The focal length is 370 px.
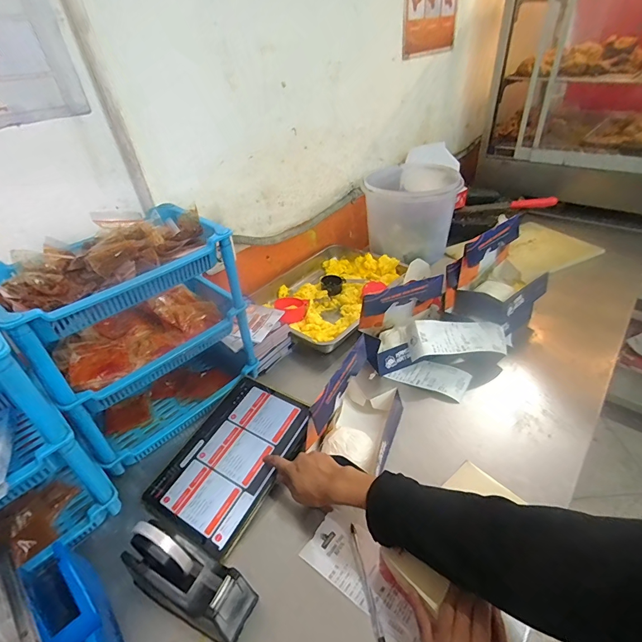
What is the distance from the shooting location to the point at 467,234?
116.7 cm

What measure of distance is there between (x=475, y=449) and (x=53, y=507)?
0.65 metres

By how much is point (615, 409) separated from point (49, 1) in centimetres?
203.3

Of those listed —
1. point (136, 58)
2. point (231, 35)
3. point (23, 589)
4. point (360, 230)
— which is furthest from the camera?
point (360, 230)

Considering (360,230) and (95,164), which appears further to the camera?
(360,230)

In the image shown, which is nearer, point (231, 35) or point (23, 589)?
point (23, 589)

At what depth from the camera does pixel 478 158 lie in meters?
1.38

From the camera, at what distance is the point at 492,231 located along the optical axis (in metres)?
0.75

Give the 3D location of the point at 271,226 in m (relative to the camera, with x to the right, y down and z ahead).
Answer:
(-0.123, -0.232, 0.922)

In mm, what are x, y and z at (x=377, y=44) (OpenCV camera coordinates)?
(139, -682, 924)

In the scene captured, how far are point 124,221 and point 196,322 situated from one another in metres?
0.19

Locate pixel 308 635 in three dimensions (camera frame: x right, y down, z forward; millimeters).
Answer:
(-14, 362, 430)

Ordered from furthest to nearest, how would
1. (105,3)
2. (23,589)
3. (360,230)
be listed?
(360,230), (105,3), (23,589)

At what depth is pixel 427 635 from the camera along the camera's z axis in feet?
1.22

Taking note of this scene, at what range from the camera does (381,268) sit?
99.4cm

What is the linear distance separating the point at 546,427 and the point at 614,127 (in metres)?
1.20

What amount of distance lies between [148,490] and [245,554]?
0.18m

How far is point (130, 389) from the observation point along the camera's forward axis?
0.56m

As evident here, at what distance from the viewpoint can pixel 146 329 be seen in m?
0.63

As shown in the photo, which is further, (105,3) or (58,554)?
(105,3)

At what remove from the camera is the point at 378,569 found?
0.47 meters

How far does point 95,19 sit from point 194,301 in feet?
1.41

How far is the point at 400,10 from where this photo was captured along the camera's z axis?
0.93m
